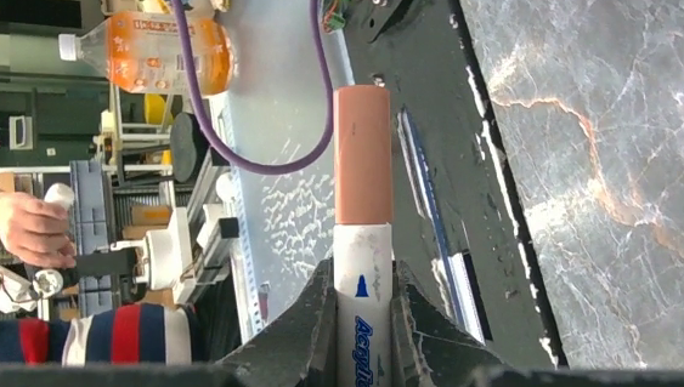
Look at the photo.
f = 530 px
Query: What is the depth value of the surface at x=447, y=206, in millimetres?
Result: 301 mm
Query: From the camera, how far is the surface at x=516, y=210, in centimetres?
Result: 25.3 cm
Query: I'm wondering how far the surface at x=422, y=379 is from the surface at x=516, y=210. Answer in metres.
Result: 0.202 m
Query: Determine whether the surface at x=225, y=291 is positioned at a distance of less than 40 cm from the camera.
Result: No
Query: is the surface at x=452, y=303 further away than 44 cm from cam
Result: No
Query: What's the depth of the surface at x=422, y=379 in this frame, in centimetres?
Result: 6.6 cm
